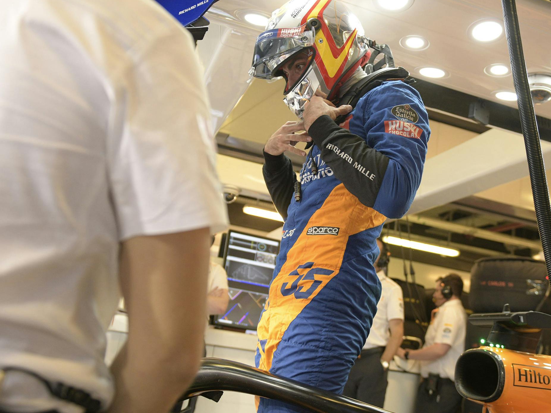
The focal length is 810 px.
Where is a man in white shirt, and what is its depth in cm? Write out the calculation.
Pixel: (380, 339)
Edge pixels: (367, 401), (386, 244)
Size in pixels = sqrt((386 - 367)^2 + (401 - 244)^2) = 158 px
Real size ≈ 88.1 cm
Depth = focal length * real size / size in pixels = 810 * 88.1 / 158 = 451.7 cm
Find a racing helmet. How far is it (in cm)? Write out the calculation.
Pixel: (311, 48)
Edge pixels: (257, 77), (352, 14)
Size in pixels = sqrt((352 - 257)^2 + (77 - 14)^2) = 114 px
Real size ≈ 30.8 cm
Depth = focal length * real size / size in pixels = 810 * 30.8 / 114 = 218.8 cm
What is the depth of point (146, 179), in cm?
106.3
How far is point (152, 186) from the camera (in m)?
1.063
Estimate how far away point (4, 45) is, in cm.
105.6
